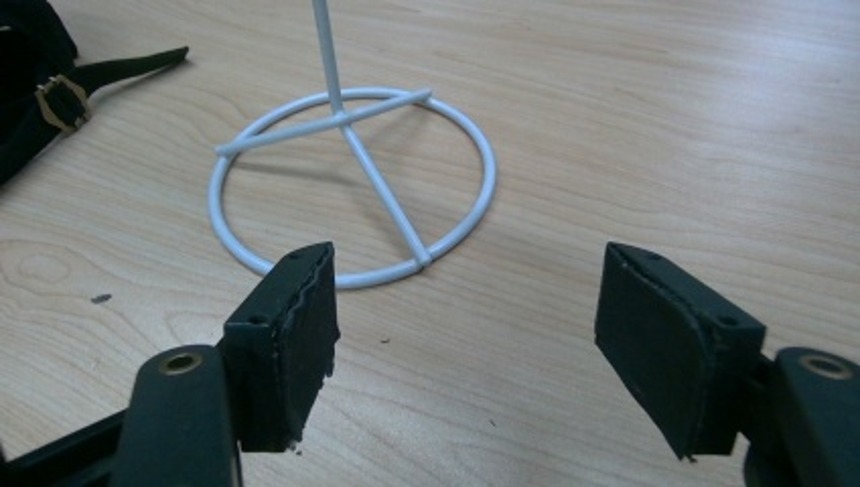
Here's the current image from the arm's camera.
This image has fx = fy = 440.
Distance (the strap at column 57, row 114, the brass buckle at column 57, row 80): 1.8 cm.
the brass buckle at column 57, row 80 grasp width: 2.4 cm.
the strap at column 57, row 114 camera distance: 23.3 cm.
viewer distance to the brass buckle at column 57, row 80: 23.2 cm.
